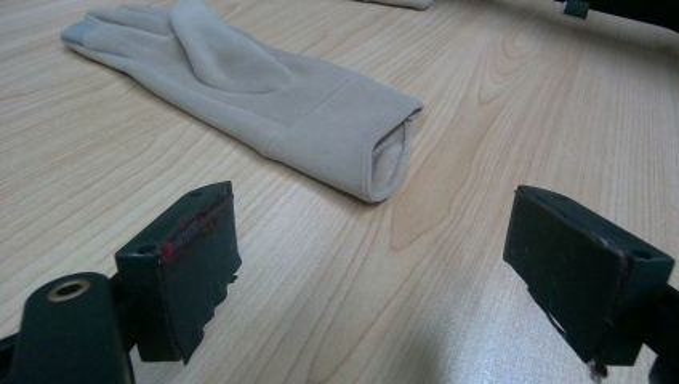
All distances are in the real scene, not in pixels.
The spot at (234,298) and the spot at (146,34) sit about 196 millimetres from each other.
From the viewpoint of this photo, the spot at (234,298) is 123 millimetres away.
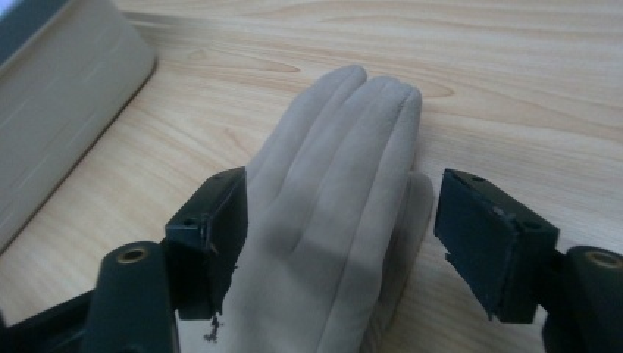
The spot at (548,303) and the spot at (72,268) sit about 235 millimetres from each other.
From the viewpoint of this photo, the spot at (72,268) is 194 millimetres away.
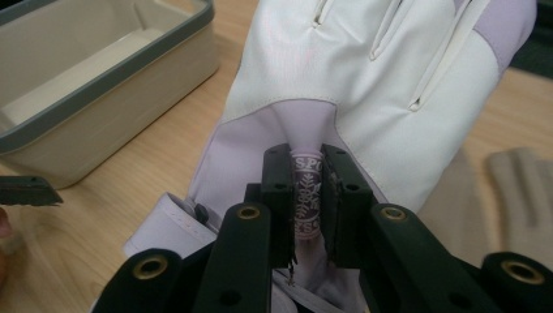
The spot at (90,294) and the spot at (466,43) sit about 296 millimetres from each other.
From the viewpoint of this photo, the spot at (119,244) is 249 millimetres away.
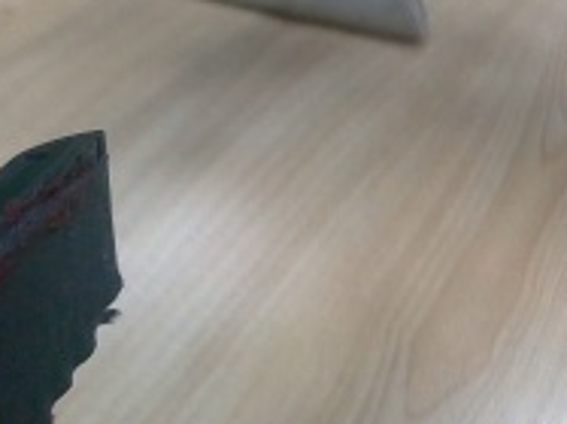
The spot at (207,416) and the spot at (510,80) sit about 200 millimetres from each other.
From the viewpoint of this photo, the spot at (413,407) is 191 millimetres away.
